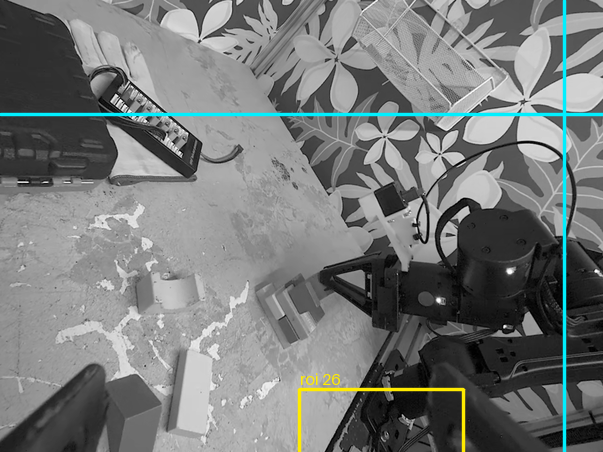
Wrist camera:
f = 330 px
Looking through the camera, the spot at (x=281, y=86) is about 928 mm away.
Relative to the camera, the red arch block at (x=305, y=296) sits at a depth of 407 mm.
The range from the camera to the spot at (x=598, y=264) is 356 mm.
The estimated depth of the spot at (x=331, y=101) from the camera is 860 mm.
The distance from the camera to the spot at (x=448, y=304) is 367 mm.
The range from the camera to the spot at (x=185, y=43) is 640 mm.
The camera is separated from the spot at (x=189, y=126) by 505 mm.
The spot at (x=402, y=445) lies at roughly 500 mm from the camera.
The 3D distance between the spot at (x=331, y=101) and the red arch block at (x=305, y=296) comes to 603 mm.
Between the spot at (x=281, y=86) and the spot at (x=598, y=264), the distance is 789 mm.
